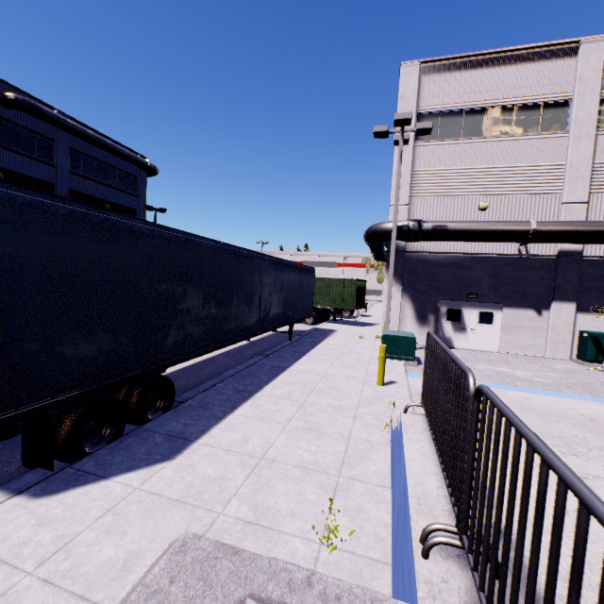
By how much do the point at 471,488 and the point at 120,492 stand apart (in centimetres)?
428

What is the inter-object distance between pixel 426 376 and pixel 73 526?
4.26 meters

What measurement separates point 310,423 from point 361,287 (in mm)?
17644

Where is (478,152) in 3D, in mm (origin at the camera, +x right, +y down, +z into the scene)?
(9142, -7728, 15602)

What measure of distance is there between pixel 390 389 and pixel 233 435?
4833 millimetres

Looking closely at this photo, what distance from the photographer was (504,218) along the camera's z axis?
15414 mm

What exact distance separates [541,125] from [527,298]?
855 centimetres

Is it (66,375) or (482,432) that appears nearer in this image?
(482,432)

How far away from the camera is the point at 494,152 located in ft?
50.5

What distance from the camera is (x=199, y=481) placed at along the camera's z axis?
421 centimetres

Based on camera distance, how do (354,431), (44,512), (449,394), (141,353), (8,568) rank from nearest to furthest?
(449,394), (8,568), (44,512), (141,353), (354,431)

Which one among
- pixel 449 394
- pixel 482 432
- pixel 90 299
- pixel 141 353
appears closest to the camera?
pixel 482 432

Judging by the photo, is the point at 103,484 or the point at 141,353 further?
the point at 141,353

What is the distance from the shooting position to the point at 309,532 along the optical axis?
3459 millimetres

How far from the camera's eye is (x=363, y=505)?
3.95 m

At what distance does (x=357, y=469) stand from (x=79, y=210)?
5591mm

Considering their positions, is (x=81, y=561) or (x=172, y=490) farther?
(x=172, y=490)

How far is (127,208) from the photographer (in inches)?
1179

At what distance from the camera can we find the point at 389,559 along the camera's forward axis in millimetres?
3184

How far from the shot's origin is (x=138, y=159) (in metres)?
29.1

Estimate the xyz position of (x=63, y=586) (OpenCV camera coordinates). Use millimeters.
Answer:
(-2141, 2556, 2713)

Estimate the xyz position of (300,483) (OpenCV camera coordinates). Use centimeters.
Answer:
(-2, 258, 430)

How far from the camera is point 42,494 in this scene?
3.81m
